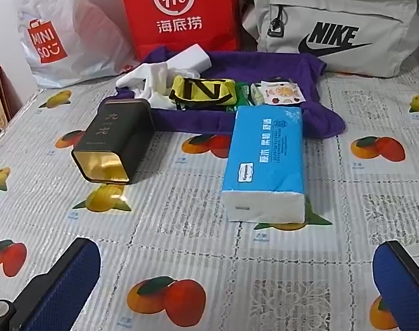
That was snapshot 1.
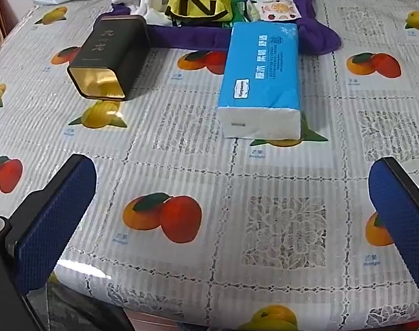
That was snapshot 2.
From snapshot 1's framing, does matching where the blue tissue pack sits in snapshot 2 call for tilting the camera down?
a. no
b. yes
b. yes
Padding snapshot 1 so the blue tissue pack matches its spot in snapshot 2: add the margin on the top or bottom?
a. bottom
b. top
a. bottom
